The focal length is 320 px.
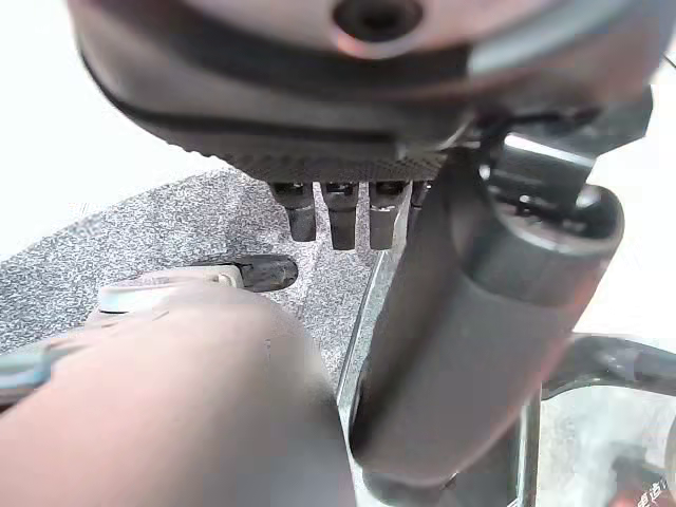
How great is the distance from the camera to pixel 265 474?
0.07 meters

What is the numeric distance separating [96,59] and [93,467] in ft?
0.28

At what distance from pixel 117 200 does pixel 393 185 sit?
52.9 cm

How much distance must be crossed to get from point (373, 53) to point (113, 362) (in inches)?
4.90

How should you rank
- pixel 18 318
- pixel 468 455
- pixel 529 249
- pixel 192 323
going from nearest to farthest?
pixel 529 249
pixel 468 455
pixel 192 323
pixel 18 318

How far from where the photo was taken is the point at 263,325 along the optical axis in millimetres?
110

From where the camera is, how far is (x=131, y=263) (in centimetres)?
51.0

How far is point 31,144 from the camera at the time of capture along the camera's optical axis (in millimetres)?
452

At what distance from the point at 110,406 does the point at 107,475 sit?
0.03 meters

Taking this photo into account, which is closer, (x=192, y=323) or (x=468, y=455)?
(x=468, y=455)

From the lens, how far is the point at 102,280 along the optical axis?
0.50 m

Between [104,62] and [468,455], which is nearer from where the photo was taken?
[104,62]

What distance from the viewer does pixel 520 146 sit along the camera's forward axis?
5.1 cm

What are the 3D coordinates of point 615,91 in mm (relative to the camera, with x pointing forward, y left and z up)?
(47, -39, 26)

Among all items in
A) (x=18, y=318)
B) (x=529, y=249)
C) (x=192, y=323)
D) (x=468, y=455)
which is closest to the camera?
(x=529, y=249)

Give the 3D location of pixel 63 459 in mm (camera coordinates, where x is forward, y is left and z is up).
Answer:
(73, 67, -45)

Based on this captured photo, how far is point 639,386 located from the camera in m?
0.46

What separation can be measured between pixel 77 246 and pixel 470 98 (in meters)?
0.62

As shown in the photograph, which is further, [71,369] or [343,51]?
[71,369]

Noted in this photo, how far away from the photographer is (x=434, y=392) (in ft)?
0.20

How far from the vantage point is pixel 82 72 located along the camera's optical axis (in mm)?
457

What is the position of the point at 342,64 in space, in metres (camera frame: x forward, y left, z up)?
(0.048, 0.002, 0.030)

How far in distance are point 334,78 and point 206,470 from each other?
0.313ft
